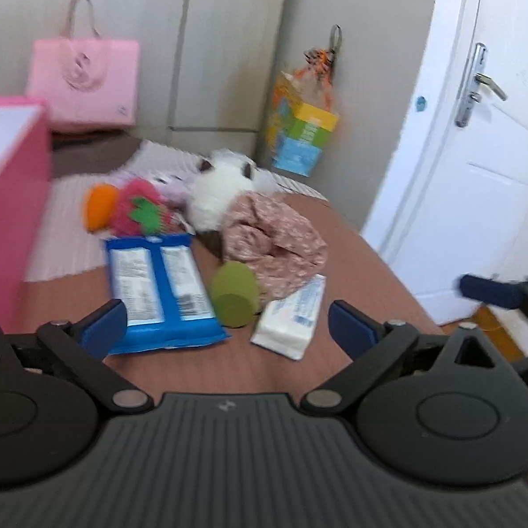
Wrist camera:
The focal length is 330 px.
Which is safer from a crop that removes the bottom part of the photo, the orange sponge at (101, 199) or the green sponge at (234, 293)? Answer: The orange sponge.
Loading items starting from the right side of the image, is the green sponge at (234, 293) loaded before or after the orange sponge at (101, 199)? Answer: Before.
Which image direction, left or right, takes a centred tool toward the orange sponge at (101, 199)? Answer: Left.
